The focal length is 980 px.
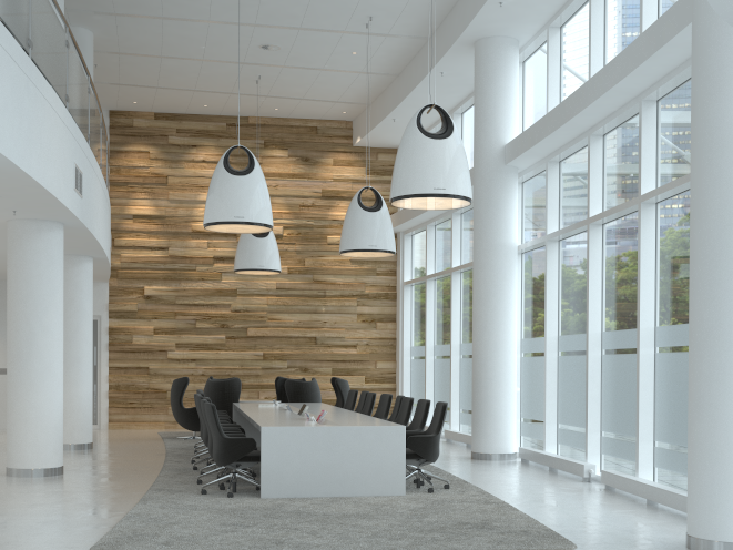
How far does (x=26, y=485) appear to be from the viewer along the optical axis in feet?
35.8

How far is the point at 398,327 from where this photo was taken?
21441 mm

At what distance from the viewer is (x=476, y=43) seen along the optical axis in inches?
586

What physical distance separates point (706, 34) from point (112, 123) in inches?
626

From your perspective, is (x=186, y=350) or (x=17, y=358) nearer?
(x=17, y=358)

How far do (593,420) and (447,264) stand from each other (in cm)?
761

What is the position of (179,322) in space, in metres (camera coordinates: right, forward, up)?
(-3.98, 20.96, -1.01)

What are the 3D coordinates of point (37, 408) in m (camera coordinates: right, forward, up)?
(-3.96, 11.77, -1.61)

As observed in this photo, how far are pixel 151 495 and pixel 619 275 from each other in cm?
587

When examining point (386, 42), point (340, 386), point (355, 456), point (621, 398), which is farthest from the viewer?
point (340, 386)

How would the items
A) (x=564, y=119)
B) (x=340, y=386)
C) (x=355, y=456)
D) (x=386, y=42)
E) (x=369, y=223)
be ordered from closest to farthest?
(x=355, y=456) → (x=564, y=119) → (x=369, y=223) → (x=386, y=42) → (x=340, y=386)

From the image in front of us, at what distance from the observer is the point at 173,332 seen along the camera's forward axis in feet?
68.7

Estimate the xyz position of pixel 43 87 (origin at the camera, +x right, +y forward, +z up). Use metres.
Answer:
(-3.16, 9.94, 1.83)

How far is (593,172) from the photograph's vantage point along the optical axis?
12233 mm

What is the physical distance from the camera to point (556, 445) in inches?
531

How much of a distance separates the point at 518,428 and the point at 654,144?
5.82 m

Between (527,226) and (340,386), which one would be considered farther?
(340,386)

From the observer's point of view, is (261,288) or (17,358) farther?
(261,288)

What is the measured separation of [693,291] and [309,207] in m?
14.8

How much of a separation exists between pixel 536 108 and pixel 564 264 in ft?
8.97

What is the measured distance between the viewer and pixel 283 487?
32.3 ft

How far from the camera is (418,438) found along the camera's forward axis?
1032cm

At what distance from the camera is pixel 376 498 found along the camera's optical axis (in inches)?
386
